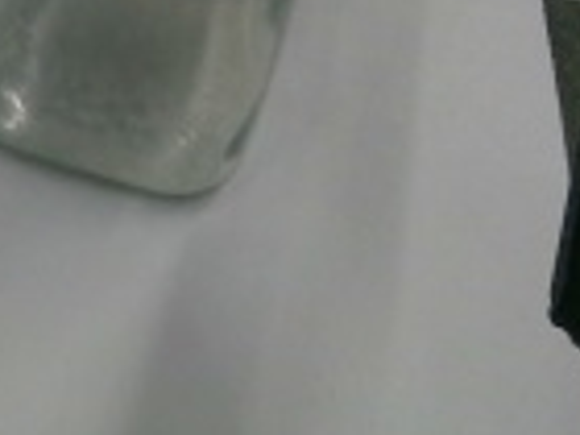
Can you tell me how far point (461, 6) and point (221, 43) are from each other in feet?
0.401

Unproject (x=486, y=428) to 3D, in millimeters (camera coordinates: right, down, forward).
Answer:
(37, 41, 193)

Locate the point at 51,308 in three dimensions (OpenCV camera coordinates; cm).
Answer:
(-4.9, 1.9, 18.2)

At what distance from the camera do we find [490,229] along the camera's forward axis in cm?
22.1

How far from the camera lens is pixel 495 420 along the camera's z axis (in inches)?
7.67

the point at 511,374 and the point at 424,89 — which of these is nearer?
the point at 511,374

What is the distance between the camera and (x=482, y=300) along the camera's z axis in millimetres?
210

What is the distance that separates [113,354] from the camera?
18.0 centimetres

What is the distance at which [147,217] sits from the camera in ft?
0.655

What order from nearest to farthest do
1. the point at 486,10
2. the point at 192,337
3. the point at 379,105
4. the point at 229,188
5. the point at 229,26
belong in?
the point at 229,26 < the point at 192,337 < the point at 229,188 < the point at 379,105 < the point at 486,10

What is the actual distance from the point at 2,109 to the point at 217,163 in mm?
48

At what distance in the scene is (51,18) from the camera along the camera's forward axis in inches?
6.29

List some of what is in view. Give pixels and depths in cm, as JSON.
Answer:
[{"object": "jar", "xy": [113, 10], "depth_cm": 15.6}]

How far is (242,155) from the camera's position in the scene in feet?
0.662

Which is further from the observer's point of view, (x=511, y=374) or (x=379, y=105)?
(x=379, y=105)

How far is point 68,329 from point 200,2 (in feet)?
0.237

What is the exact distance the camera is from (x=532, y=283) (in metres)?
0.216
